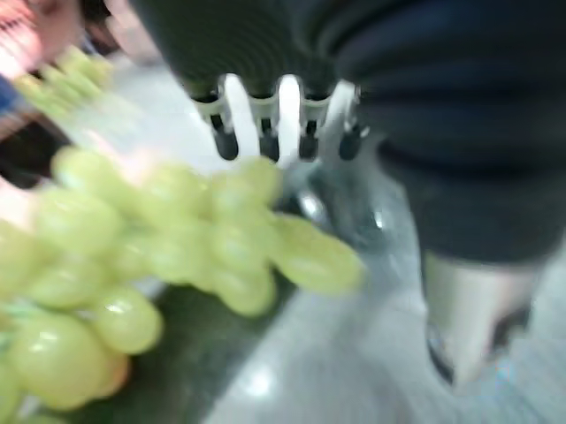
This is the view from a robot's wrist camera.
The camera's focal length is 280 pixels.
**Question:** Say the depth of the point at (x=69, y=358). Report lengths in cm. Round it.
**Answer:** 10 cm

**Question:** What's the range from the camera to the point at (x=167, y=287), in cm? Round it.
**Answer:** 13 cm

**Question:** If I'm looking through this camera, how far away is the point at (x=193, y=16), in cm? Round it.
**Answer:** 6 cm

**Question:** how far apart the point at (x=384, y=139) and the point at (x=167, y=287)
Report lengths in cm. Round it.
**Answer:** 11 cm

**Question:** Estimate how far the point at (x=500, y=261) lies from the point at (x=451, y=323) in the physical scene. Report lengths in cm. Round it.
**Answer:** 3 cm

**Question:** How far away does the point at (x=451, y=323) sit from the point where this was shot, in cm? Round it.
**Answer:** 8 cm

